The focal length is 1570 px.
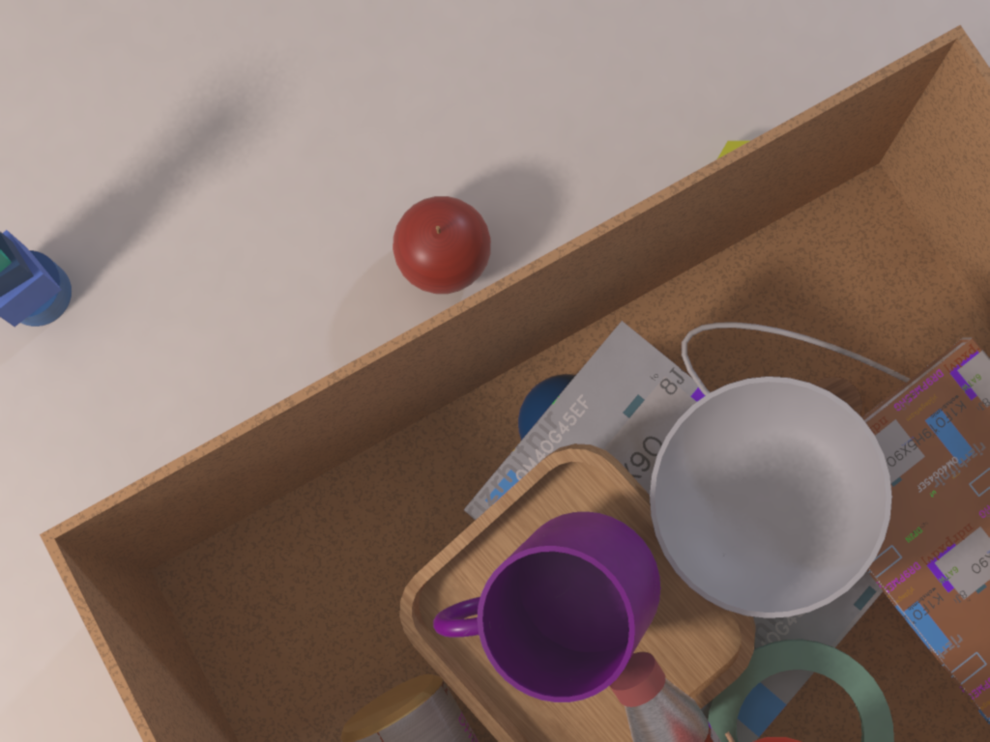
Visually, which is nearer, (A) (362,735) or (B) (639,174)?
(A) (362,735)

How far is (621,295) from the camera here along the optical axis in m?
1.071

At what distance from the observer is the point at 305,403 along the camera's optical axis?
889 millimetres

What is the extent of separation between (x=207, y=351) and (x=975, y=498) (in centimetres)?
52.9

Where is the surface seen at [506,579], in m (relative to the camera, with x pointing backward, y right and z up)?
(-0.896, 0.006, -0.119)

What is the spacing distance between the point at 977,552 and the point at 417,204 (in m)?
0.432

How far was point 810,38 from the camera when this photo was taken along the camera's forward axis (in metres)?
1.149

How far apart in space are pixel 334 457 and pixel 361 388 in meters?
0.147

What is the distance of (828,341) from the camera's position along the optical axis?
1.099 metres

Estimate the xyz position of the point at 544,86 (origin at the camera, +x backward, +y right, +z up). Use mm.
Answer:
(-1148, 36, 208)

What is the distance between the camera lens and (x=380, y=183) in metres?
1.136

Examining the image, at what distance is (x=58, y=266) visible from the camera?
3.659ft

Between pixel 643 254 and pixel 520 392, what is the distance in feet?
0.513

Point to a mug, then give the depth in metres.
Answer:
[564,608], 0.927 metres

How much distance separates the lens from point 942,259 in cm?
110.8

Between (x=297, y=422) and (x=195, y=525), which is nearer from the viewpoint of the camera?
(x=297, y=422)

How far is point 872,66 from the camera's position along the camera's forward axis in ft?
3.749

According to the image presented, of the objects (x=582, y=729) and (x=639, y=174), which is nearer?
(x=582, y=729)
